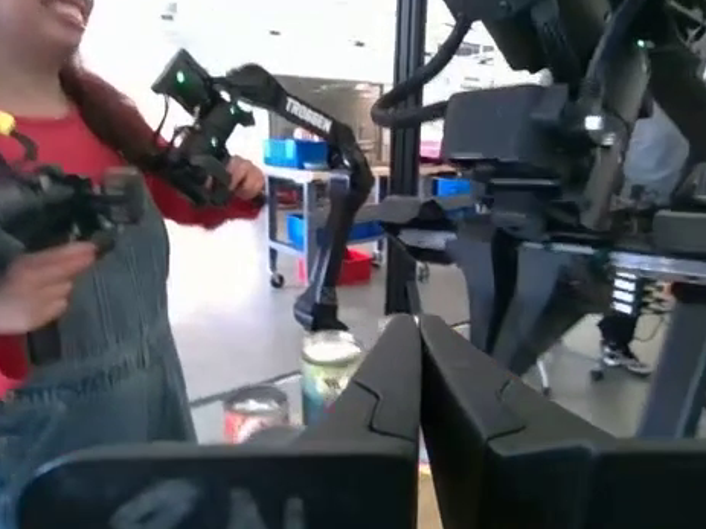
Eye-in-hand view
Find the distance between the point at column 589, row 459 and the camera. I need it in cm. I'd say 4 cm.
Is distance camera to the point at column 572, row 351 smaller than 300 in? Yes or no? Yes
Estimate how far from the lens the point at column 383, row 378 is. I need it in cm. Its depth is about 7 cm.
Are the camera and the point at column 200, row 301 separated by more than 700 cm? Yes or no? No
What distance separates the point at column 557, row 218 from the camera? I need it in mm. It's about 234 mm away.
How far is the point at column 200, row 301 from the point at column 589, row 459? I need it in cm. The distance is about 359 cm.
